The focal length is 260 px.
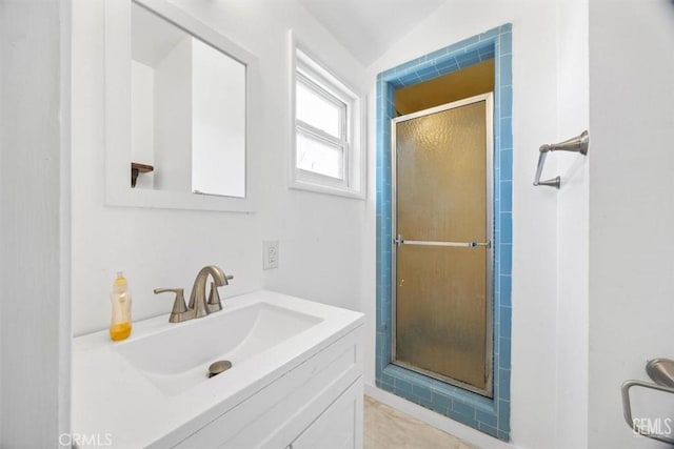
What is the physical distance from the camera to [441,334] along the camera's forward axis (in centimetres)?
157

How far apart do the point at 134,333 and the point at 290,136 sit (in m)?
0.96

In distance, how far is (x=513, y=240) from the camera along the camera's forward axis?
127cm

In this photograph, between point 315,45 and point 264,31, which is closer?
point 264,31

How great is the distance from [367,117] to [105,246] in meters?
1.60

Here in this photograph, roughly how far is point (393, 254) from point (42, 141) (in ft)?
5.46

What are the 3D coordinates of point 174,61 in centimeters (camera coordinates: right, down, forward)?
(-54, -54, 84)

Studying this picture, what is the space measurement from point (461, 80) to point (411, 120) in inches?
40.4

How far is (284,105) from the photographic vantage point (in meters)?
1.23

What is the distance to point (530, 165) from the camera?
1.23 metres

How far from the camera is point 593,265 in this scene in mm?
645

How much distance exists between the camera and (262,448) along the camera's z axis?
50 centimetres

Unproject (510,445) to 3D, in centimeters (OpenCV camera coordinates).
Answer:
(85, 108, 125)

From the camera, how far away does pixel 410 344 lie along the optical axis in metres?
1.69

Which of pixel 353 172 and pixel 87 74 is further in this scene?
pixel 353 172

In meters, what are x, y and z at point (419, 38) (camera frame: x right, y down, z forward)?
(0.51, -1.14, 1.57)

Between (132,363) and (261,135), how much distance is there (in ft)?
2.95

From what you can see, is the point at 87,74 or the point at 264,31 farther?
the point at 264,31

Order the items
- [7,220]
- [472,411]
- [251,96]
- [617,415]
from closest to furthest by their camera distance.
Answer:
[7,220] → [617,415] → [251,96] → [472,411]

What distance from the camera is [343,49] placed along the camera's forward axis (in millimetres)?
1602

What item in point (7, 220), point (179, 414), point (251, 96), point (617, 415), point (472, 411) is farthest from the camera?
point (472, 411)

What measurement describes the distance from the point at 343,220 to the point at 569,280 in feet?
3.54

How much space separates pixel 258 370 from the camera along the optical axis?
1.70 ft
